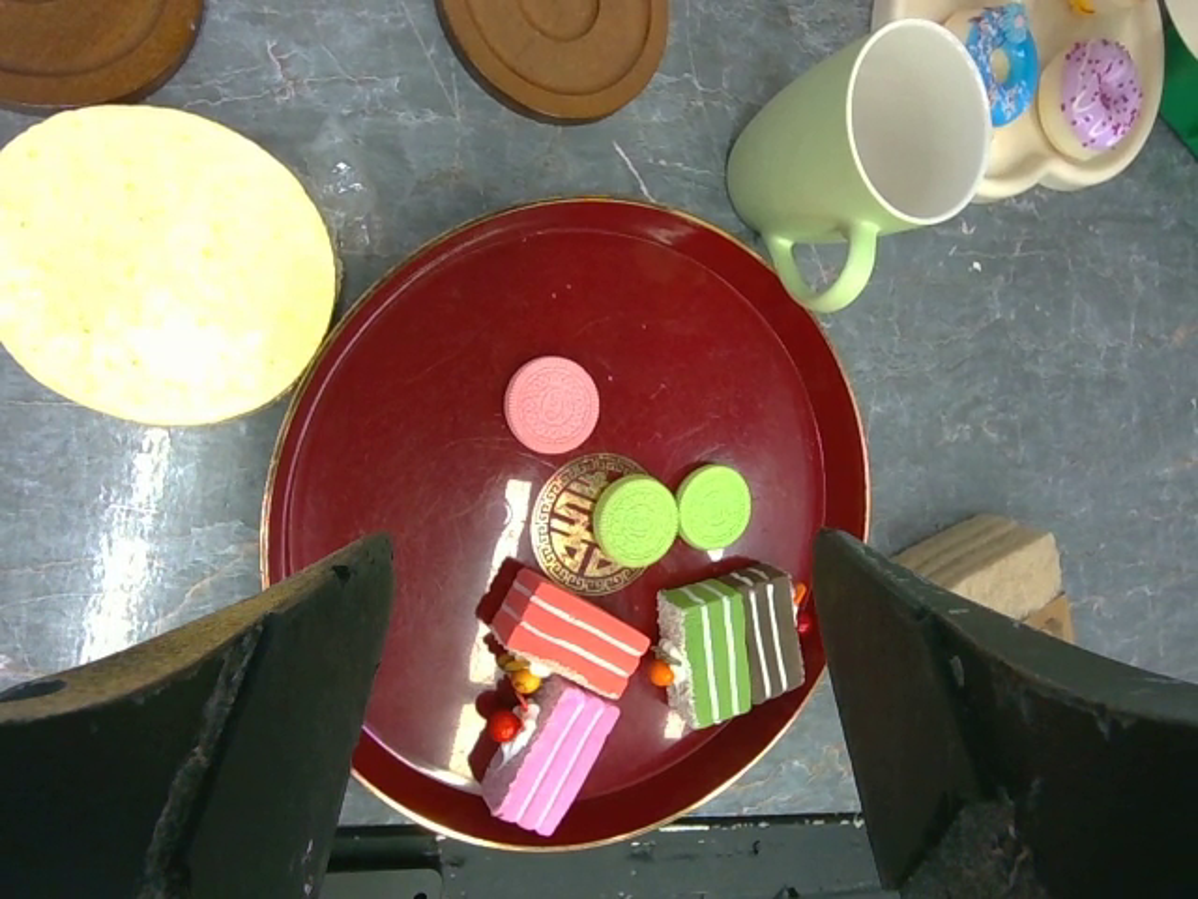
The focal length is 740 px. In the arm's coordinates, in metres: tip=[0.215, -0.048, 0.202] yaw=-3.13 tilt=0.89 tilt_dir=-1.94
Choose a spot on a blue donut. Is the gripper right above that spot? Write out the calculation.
Blue donut: at (1000, 29)
Where the gripper would land: (423, 473)
Gap right in the picture ≈ 0.311 m
Gap up in the picture ≈ 0.237 m
Picture right, in the arm's axes = (cos(yaw), sin(yaw)) = (cos(-3.13), sin(-3.13)) = (-1.000, -0.012)
Picture up, in the arm's axes = (-sin(yaw), cos(yaw)) = (0.012, -1.000)
Move = gap right × picture right + gap up × picture up = 0.311 × (-1.000, -0.012) + 0.237 × (0.012, -1.000) = (-0.308, -0.241) m
New position = tip + move = (0.215, -0.048) + (-0.308, -0.241) = (-0.093, -0.289) m
Length of the move = √((-0.308)² + (-0.241)²) = 0.391 m
Lined up (within 0.02 m)? 0.391 ≥ 0.02, so no
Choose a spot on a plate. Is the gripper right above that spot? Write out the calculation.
Plate: at (714, 369)
Where the gripper would land: (423, 473)
Gap right in the picture ≈ 0.150 m
Gap up in the picture ≈ 0.048 m
Picture right, in the arm's axes = (cos(yaw), sin(yaw)) = (cos(-3.13), sin(-3.13)) = (-1.000, -0.012)
Picture up, in the arm's axes = (-sin(yaw), cos(yaw)) = (0.012, -1.000)
Move = gap right × picture right + gap up × picture up = 0.150 × (-1.000, -0.012) + 0.048 × (0.012, -1.000) = (-0.149, -0.050) m
New position = tip + move = (0.215, -0.048) + (-0.149, -0.050) = (0.066, -0.098) m
Length of the move = √((-0.149)² + (-0.050)²) = 0.157 m
Lined up (within 0.02 m)? 0.157 ≥ 0.02, so no
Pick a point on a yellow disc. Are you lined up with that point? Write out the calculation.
Yellow disc: at (169, 266)
Where the gripper would land: (423, 473)
Gap right in the picture ≈ -0.090 m
Gap up in the picture ≈ 0.076 m
Picture right, in the arm's axes = (cos(yaw), sin(yaw)) = (cos(-3.13), sin(-3.13)) = (-1.000, -0.012)
Picture up, in the arm's axes = (-sin(yaw), cos(yaw)) = (0.012, -1.000)
Move = gap right × picture right + gap up × picture up = -0.090 × (-1.000, -0.012) + 0.076 × (0.012, -1.000) = (0.091, -0.075) m
New position = tip + move = (0.215, -0.048) + (0.091, -0.075) = (0.306, -0.123) m
Length of the move = √(0.091² + (-0.075)²) = 0.118 m
Lined up (within 0.02 m)? 0.118 ≥ 0.02, so no
